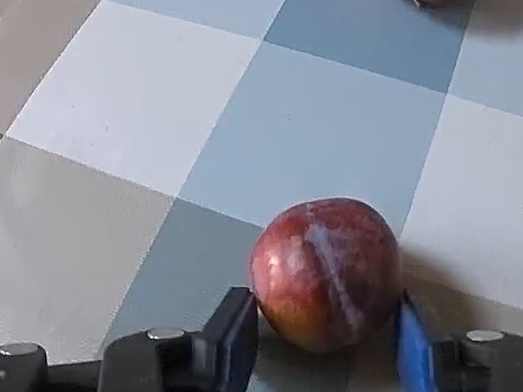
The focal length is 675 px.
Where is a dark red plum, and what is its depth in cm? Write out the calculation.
Location: (325, 274)
Opposite edges: (299, 204), (357, 342)
Span in the image = sqrt((357 - 299)^2 + (342 - 204)^2) = 150 px
Actual span ≈ 3.4 cm
Depth = focal length * actual span / span in the image = 675 * 3.4 / 150 = 15.3 cm
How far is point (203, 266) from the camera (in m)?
0.18
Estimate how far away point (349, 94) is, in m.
0.22
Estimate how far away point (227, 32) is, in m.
0.23
